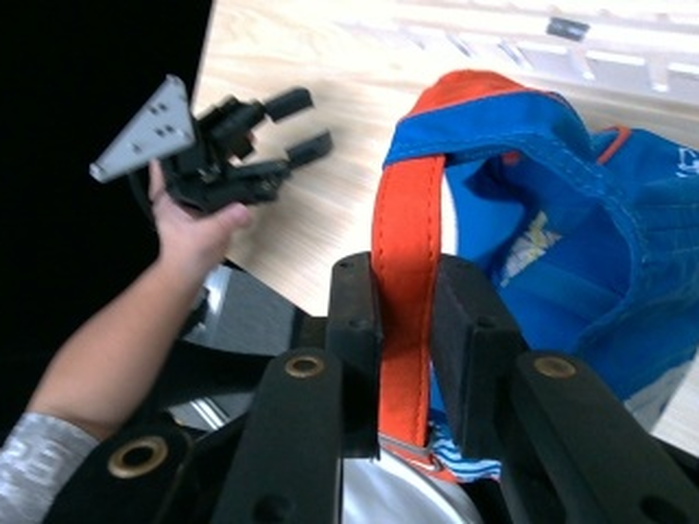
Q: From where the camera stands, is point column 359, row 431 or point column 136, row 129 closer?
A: point column 359, row 431
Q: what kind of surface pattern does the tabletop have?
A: Light wood grain
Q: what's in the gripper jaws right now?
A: The jaws are around an orange fabric strap attached to a blue cloth item.
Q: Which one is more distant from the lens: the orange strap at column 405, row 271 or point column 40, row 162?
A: point column 40, row 162
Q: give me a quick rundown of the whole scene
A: A black gripper is in the foreground at a light wood table, with a blue and orange fabric item on the right. On the left, a person's arm reaches in with their hand at another black gripper that has a grey metal plate. There's a shiny round metal object at the bottom, and the upper left background is dark.
